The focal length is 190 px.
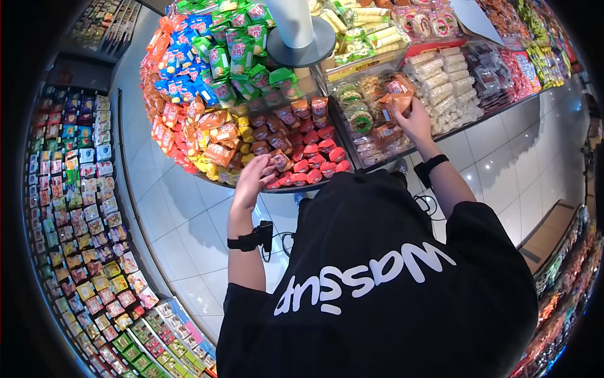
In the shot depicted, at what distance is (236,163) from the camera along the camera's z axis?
617 millimetres

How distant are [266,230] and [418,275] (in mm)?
322

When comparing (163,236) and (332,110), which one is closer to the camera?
(332,110)

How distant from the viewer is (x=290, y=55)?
386 mm

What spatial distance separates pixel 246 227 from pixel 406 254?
1.021 ft

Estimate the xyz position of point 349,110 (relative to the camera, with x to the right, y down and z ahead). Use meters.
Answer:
(0.113, -0.248, 0.584)

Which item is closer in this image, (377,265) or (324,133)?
(377,265)

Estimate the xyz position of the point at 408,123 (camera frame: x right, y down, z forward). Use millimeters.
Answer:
(244, -168, 444)

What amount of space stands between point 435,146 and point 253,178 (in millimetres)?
441

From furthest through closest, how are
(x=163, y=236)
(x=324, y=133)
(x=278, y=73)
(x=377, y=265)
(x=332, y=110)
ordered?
(x=163, y=236) → (x=332, y=110) → (x=324, y=133) → (x=278, y=73) → (x=377, y=265)

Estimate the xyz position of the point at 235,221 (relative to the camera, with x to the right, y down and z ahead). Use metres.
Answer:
(-0.163, 0.069, 0.371)

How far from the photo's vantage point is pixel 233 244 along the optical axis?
0.374m

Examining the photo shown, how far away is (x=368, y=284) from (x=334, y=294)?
0.044 meters

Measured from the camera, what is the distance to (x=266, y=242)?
1.389ft

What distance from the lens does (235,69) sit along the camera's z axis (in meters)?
0.367

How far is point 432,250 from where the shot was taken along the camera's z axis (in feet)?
0.726

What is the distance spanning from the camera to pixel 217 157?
0.535 m

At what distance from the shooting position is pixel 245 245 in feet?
1.257

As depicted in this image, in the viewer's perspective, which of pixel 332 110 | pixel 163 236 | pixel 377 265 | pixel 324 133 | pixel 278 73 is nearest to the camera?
pixel 377 265

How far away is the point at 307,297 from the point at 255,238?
21.7cm

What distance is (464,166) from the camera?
1437mm

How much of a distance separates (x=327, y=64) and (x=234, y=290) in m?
0.607
